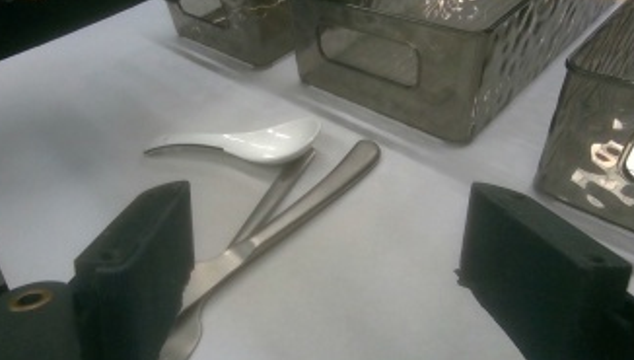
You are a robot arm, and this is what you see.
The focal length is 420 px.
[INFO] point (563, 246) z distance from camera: 74 millimetres
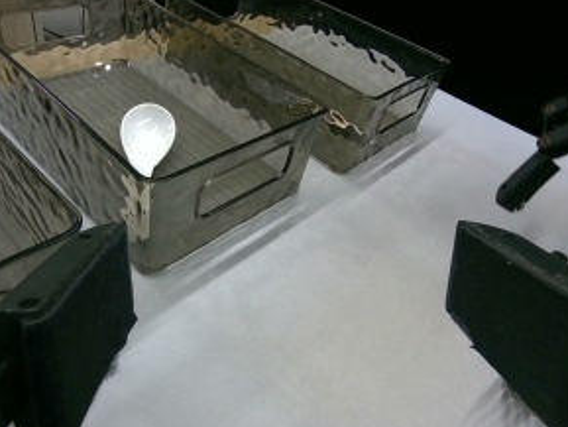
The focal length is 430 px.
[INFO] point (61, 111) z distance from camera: 238 millimetres
